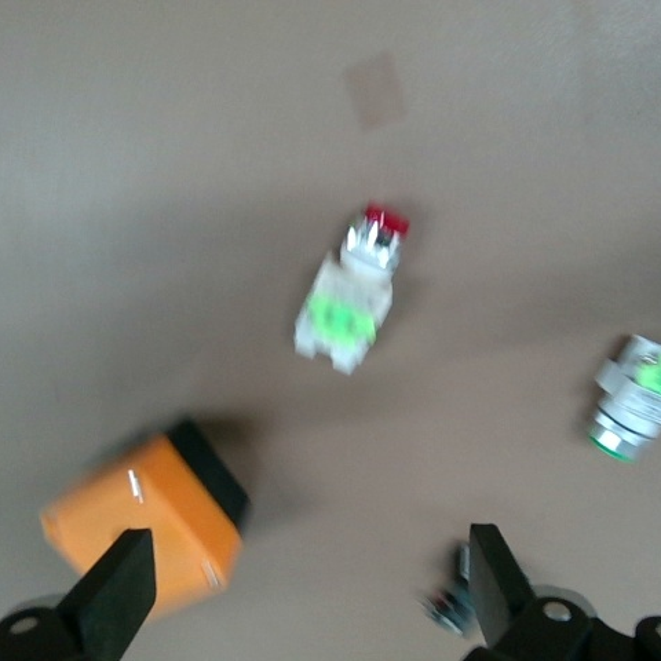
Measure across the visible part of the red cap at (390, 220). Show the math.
Actual size ≈ 2.2 cm
Endpoints: (365, 209), (408, 229)
Size in the image = √((408 - 365)² + (229 - 209)²) = 47 px
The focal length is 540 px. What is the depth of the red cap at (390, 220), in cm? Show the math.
Distance from the camera = focal length · actual size / size in the image = 540 · 2.2 / 47 = 25.3 cm
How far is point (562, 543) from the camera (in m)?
0.337
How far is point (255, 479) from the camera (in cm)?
33.4
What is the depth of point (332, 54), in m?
0.245
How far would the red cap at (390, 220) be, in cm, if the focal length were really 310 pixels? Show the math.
Distance from the camera = focal length · actual size / size in the image = 310 · 2.2 / 47 = 14.5 cm
